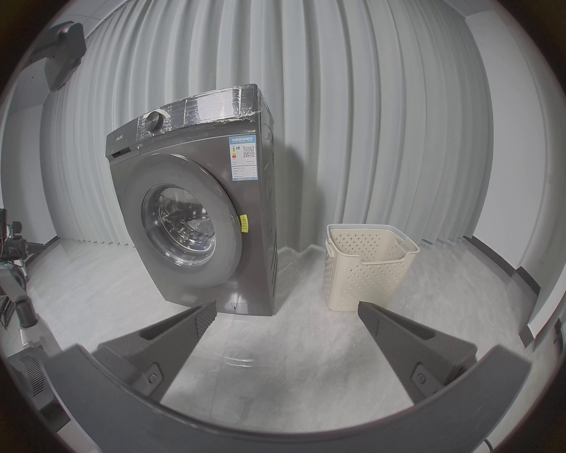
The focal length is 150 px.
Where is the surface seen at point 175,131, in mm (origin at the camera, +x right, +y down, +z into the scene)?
(-284, -248, 312)

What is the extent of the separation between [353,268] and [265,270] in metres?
0.318

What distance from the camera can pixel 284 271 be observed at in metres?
0.941

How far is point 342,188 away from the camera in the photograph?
0.929 meters

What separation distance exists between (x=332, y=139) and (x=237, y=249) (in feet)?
2.672

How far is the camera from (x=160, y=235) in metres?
0.511

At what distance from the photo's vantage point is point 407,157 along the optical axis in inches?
31.93

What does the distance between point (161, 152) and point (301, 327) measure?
0.825 m

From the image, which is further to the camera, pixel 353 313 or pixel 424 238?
pixel 424 238

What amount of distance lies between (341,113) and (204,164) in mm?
815

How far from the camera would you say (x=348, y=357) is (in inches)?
17.84

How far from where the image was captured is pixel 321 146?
2.813 ft

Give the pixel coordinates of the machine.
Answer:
(195, 206)

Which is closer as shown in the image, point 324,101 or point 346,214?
point 324,101

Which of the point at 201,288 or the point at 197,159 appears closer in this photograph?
the point at 197,159

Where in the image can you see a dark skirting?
(496, 258)

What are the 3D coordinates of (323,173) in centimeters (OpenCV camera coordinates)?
(25.3, -32.9, 92.5)

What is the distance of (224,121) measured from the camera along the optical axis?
304 mm

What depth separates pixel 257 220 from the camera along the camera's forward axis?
42.7 cm
